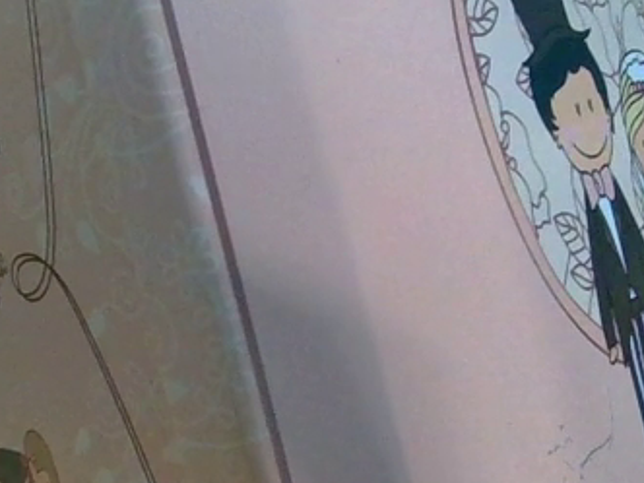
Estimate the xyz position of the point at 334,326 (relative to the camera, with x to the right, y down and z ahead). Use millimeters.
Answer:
(1, 10, 92)

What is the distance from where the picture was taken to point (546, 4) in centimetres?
15.5

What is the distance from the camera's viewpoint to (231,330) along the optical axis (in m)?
0.081

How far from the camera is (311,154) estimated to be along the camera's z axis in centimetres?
9.7

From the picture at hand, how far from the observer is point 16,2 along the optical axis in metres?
0.101

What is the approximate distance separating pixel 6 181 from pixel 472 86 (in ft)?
0.246

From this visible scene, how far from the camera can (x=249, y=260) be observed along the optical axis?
0.085 metres

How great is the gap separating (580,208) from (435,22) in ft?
0.147

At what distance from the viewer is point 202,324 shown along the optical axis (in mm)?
82

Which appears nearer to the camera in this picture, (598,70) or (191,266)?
(191,266)

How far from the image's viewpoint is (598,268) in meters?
0.144

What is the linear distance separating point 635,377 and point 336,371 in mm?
77

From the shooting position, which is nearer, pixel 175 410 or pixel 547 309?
pixel 175 410

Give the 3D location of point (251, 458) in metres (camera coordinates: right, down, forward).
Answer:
(-0.008, 0.024, 0.080)

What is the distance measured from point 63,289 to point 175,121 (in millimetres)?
33

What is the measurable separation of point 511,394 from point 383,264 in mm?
31

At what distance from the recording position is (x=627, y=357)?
144 millimetres

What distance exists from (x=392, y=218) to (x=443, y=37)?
36 millimetres

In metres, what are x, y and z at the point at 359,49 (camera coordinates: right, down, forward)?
(0.005, -0.027, 0.109)

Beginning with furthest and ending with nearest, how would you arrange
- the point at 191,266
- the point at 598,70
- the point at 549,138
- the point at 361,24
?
the point at 598,70 > the point at 549,138 > the point at 361,24 > the point at 191,266

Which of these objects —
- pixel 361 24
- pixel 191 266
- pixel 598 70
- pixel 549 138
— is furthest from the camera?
pixel 598 70

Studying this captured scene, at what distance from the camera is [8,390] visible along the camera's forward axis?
0.118 m

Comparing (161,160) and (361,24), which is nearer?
(161,160)
